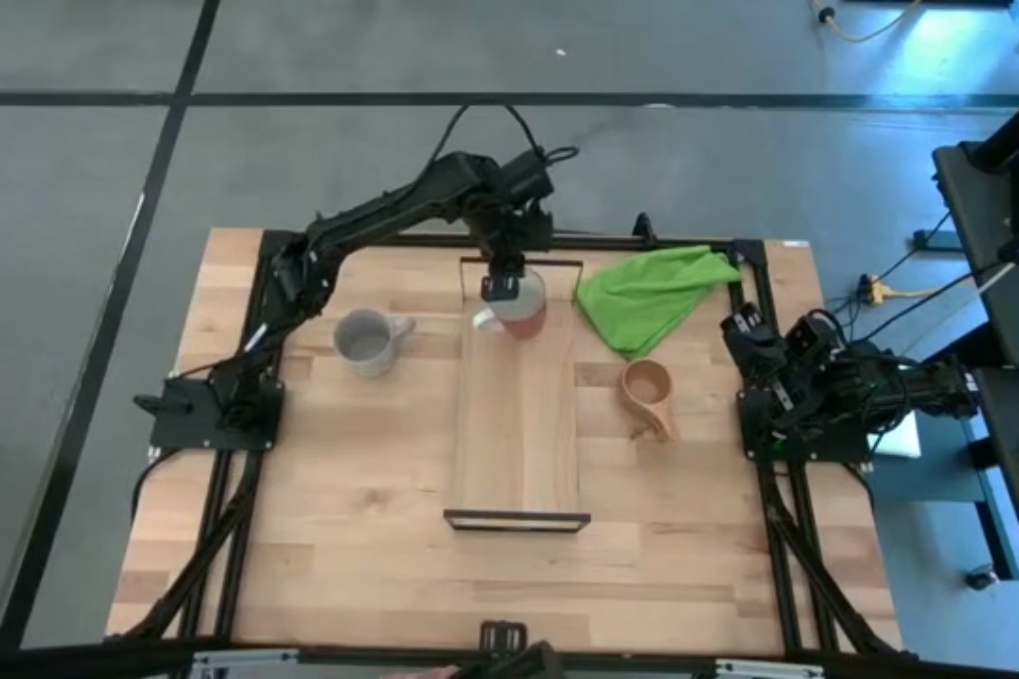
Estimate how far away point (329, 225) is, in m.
0.742
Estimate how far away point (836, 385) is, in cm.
78.9
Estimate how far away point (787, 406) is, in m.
0.735
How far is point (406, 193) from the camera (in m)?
0.753
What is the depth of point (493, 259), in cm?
91.5
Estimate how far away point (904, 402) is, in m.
0.922
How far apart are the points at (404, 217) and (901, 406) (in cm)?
80.4
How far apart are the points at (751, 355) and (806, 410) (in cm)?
9.0
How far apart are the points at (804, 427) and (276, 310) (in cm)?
78.7
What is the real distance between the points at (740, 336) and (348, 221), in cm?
51.3
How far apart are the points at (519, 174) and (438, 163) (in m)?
0.112
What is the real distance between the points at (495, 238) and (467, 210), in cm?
10.1
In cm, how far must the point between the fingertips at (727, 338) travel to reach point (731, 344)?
0.8
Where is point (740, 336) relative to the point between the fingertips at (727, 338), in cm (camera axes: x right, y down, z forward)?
2.0, -0.2, 1.0
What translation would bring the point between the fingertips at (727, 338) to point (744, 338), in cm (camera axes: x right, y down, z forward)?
2.6, 0.0, 1.1
